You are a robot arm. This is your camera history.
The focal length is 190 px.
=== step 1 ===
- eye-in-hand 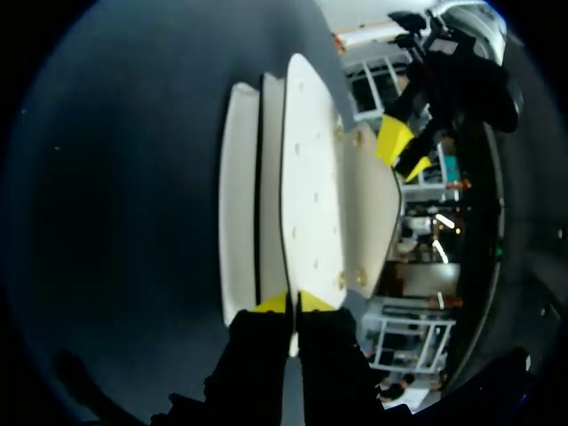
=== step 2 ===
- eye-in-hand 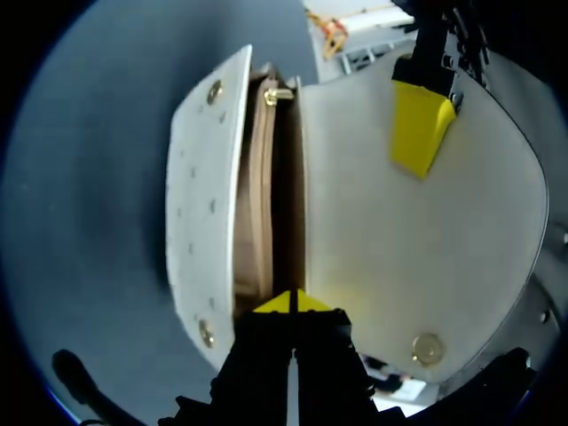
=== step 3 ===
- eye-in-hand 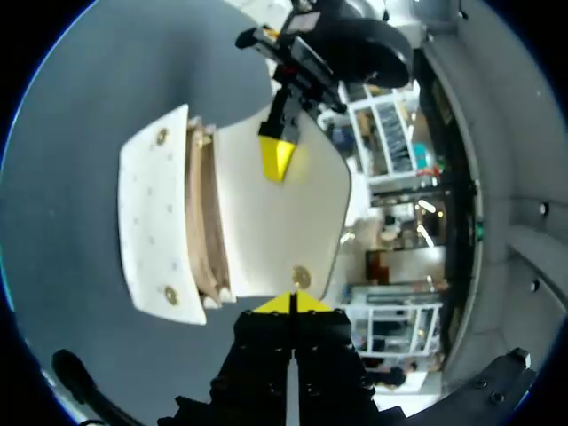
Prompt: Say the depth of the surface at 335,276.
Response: Maybe 313.5 cm.

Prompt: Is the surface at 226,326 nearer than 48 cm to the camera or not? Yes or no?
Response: yes

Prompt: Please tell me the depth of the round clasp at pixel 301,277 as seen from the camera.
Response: I'd estimate 16.6 cm.

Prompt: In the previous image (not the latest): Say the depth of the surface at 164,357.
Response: Maybe 14.9 cm.

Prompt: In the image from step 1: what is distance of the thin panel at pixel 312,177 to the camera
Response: That's 12.1 cm.

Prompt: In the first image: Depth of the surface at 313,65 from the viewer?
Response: It's about 25.9 cm away.

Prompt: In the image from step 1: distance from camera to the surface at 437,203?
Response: Close to 252.5 cm.

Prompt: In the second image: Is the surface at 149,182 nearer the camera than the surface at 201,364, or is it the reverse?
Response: Pretty sure it's the surface at 149,182.

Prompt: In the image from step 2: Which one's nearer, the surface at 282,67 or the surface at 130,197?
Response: The surface at 130,197 is nearer the lens.

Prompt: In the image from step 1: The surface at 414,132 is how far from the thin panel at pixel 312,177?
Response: 10.3 cm

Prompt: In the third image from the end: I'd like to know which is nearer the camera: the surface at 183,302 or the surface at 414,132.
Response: The surface at 183,302, it seems.

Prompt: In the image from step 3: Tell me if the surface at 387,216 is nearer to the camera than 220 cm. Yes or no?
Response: no

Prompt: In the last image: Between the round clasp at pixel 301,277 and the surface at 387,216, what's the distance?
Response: Roughly 442.1 cm in a straight line.

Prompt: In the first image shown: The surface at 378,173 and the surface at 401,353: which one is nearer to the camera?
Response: It looks like the surface at 378,173 is nearer.

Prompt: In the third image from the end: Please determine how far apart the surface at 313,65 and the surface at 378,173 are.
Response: I'd say 26.7 cm.

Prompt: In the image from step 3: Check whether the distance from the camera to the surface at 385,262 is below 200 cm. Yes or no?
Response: no

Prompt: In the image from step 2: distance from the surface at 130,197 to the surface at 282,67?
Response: ~36.4 cm

